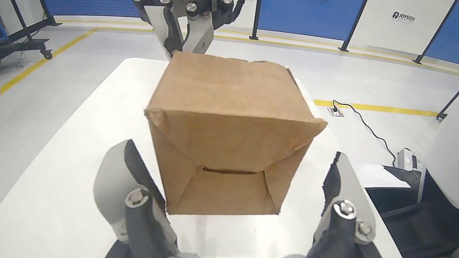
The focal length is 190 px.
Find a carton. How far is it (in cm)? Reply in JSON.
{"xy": [230, 125], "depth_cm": 8.2}
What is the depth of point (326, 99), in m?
1.877
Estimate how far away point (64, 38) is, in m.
2.170
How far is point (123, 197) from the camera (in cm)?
7.7
